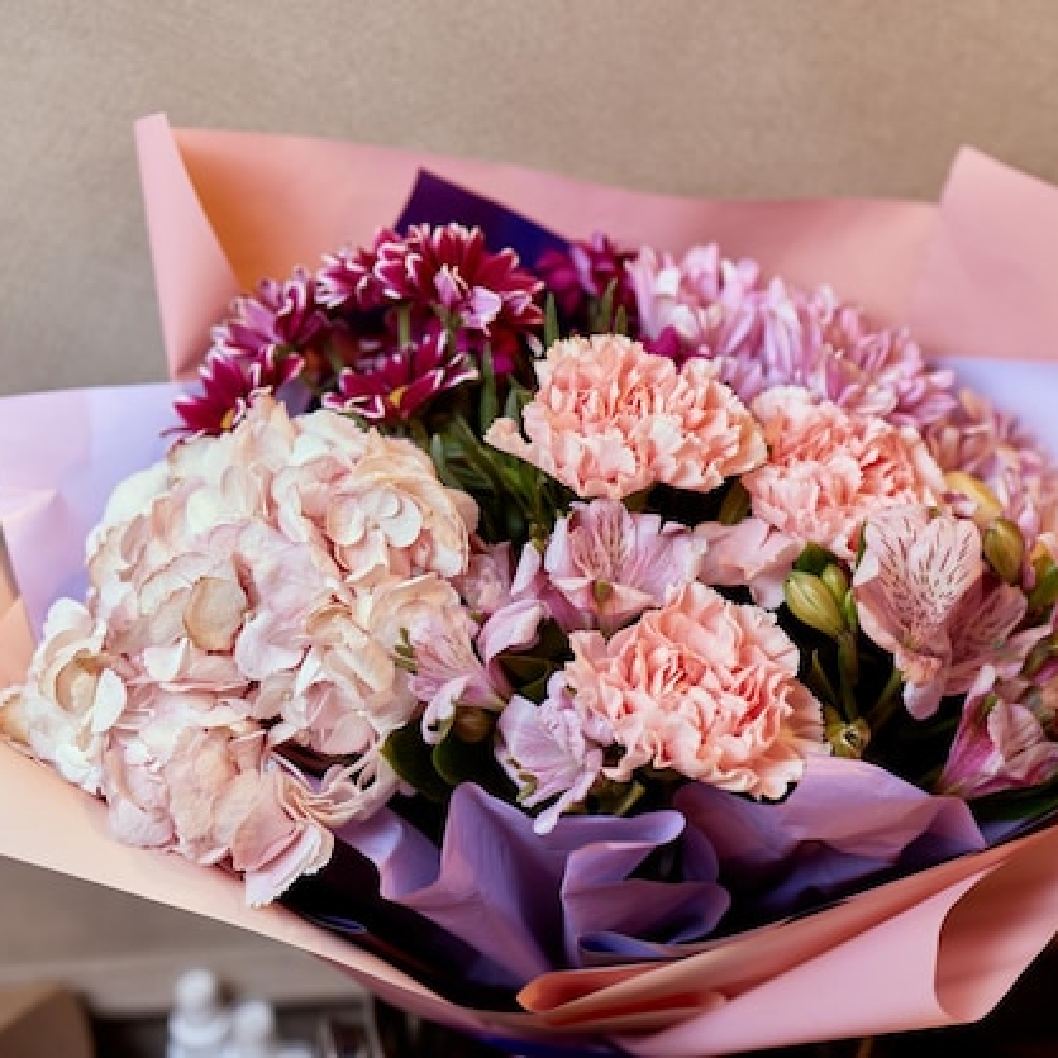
As far as I can tell, the pink carnation at column 631, row 421 is 589 mm from the camera.
The camera sees the point at column 330, row 666 at a depth of 568 mm.
The camera sees the point at column 92, row 628 at a depth of 602 mm.
